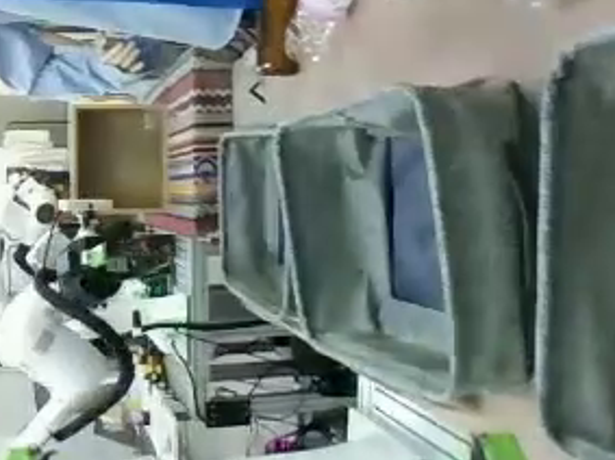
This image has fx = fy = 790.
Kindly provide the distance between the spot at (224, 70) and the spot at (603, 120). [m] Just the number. 2.06
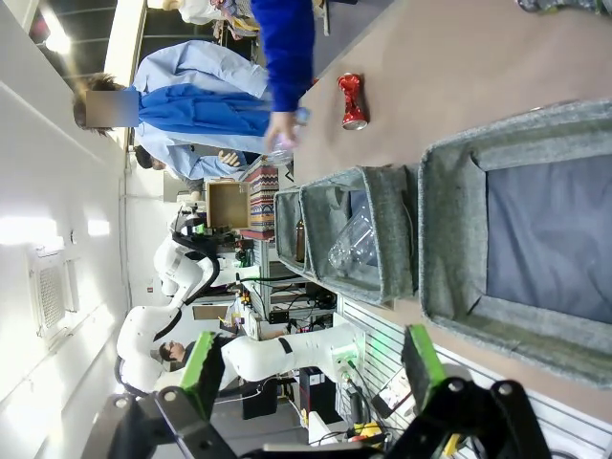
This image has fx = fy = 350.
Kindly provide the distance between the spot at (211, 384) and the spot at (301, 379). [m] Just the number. 2.58
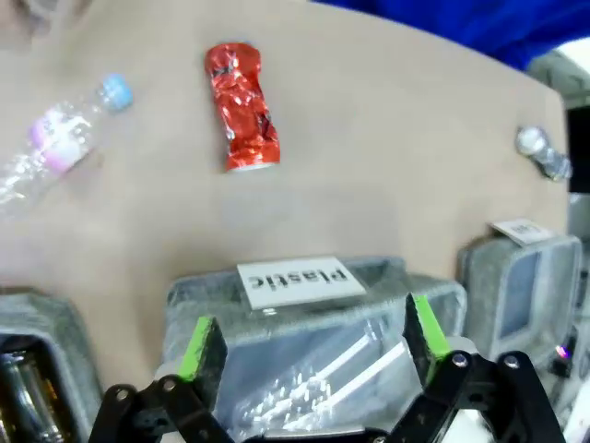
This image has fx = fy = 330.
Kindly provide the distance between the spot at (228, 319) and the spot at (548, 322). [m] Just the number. 0.63
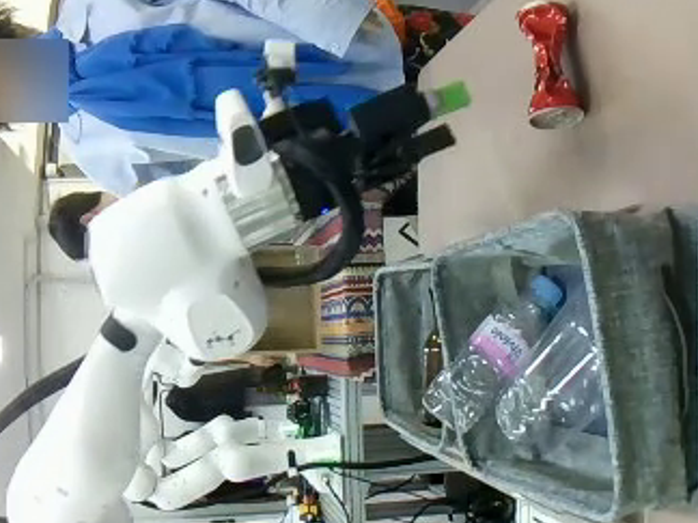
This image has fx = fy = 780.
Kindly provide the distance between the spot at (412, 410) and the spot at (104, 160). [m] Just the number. 0.76
